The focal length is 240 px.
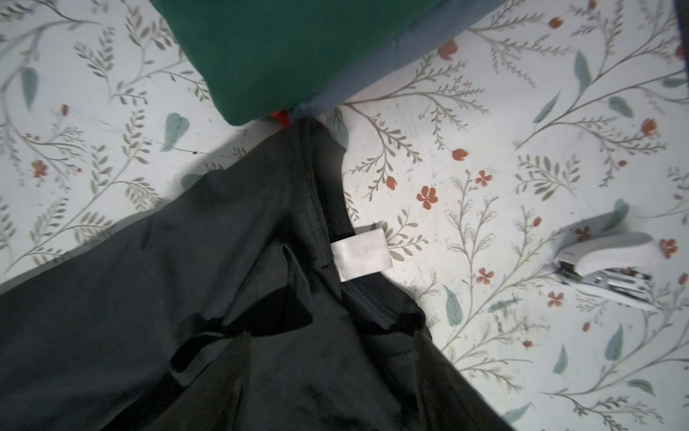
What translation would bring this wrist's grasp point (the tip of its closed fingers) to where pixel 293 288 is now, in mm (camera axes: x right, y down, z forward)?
(-30, 6, 91)

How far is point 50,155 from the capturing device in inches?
7.75

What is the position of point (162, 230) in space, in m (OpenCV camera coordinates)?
(-0.125, 0.014, 0.177)

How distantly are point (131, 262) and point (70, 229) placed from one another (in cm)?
6.5

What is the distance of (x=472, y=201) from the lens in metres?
0.194

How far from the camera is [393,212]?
19.7 centimetres

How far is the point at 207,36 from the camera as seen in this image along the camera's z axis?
0.361 ft

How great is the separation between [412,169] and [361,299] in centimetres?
10.6

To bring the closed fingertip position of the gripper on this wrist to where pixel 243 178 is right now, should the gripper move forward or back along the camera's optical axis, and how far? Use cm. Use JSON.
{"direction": "forward", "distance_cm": 6.7}

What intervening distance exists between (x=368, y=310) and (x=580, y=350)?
18.5cm

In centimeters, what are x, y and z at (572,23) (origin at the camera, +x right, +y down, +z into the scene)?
(17.7, -12.9, 17.8)

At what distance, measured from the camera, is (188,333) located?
0.660ft

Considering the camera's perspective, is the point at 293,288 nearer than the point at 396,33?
No

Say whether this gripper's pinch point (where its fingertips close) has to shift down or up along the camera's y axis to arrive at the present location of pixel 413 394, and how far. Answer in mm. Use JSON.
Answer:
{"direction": "down", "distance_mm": 92}

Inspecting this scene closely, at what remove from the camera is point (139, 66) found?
188mm

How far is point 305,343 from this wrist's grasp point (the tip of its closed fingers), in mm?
122

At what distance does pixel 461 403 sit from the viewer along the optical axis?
6.1 centimetres

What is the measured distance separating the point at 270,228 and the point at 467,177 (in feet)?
0.518

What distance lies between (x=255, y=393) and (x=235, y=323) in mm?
60

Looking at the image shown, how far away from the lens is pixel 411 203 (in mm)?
196

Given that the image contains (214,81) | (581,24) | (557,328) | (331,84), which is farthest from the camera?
(557,328)

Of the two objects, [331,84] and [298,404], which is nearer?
[331,84]

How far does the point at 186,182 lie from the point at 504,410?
331 mm

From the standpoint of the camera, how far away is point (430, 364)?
0.254 feet

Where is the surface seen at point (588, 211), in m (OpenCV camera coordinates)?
(0.205, 0.001, 0.192)

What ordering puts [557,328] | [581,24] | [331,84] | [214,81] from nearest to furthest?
[214,81] < [331,84] < [581,24] < [557,328]

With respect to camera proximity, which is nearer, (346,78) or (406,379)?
(346,78)
